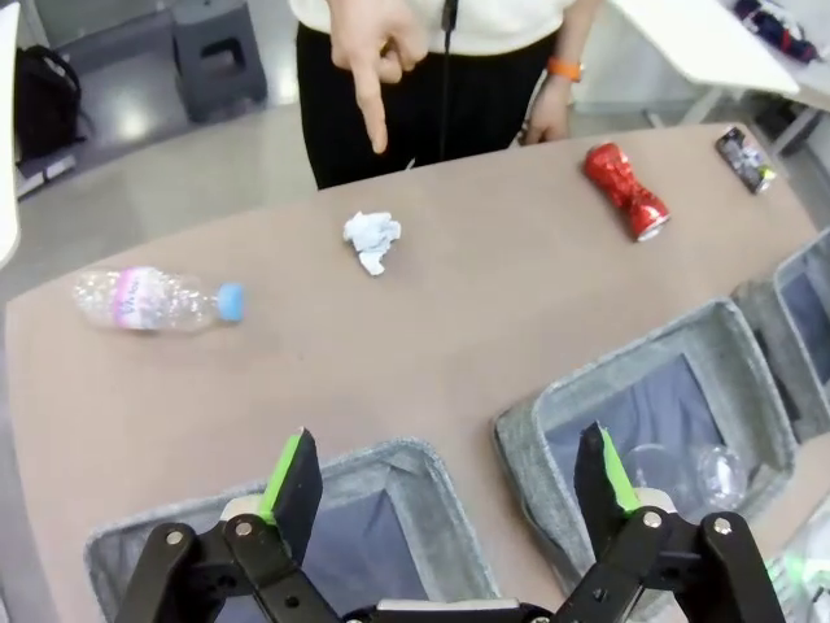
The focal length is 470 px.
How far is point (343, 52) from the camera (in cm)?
37.4
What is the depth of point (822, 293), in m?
0.553
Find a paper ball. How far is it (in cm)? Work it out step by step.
Location: (372, 239)
Edge pixels: (356, 254), (392, 219)
Size in pixels = √((392 - 356)² + (254 - 219)²) = 50 px
True size ≈ 4.9 cm
Distance = focal length · true size / size in pixels = 470 · 4.9 / 50 = 46.1 cm
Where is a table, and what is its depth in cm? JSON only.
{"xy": [454, 313], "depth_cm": 45.5}
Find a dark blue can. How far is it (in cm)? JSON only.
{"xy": [746, 158], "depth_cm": 61.2}
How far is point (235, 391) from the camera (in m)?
0.393
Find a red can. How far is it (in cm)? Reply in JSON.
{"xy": [625, 191], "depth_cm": 51.4}
